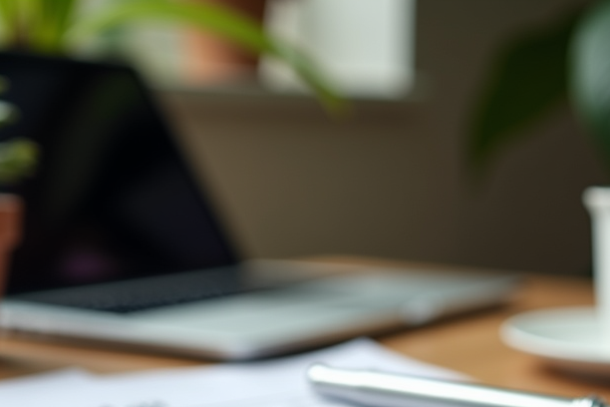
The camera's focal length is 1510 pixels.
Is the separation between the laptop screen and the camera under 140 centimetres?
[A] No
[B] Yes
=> B
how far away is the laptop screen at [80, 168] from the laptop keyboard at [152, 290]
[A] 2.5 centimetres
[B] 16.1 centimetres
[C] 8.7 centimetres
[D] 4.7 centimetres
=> C
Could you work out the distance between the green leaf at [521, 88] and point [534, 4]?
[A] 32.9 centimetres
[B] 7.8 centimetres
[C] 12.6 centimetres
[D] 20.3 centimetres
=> A
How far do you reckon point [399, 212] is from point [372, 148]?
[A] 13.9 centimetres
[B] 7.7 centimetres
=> B
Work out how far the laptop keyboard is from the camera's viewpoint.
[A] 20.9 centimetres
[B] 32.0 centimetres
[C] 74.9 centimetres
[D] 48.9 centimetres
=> C
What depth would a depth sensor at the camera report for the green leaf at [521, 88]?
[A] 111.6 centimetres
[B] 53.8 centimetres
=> A
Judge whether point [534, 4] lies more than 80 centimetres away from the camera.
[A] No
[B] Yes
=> B
